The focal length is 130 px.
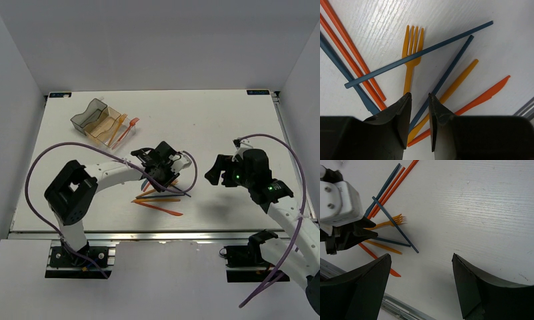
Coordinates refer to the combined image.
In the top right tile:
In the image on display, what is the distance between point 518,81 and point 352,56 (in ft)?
0.728

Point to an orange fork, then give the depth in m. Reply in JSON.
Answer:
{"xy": [411, 49], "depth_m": 0.154}

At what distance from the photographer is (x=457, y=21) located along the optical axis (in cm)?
14.4

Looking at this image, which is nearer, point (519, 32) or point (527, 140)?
point (527, 140)

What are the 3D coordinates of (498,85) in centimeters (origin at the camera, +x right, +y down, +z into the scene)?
(10.3, 0.6, 18.2)

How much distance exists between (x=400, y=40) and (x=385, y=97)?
8.1 centimetres

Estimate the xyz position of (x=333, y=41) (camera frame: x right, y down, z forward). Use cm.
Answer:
(-10.1, -4.5, 14.4)

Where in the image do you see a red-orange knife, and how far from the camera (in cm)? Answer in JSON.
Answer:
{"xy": [487, 95], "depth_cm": 18.8}

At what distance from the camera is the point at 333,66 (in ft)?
0.521

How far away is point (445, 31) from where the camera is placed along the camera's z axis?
0.148 meters

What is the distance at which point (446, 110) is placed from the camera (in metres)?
0.092

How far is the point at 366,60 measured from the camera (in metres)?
0.158

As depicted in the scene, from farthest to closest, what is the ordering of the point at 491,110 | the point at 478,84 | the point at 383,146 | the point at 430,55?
the point at 491,110 > the point at 478,84 > the point at 430,55 > the point at 383,146

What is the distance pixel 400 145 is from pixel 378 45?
0.367 ft

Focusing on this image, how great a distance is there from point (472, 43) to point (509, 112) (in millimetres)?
133

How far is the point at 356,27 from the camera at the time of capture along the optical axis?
0.142m

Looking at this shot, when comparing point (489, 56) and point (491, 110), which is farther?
point (491, 110)

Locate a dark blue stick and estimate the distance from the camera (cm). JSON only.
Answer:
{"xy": [420, 53], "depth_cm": 15.5}

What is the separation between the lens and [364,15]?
0.137 meters

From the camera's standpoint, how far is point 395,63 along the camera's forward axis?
15.9 centimetres
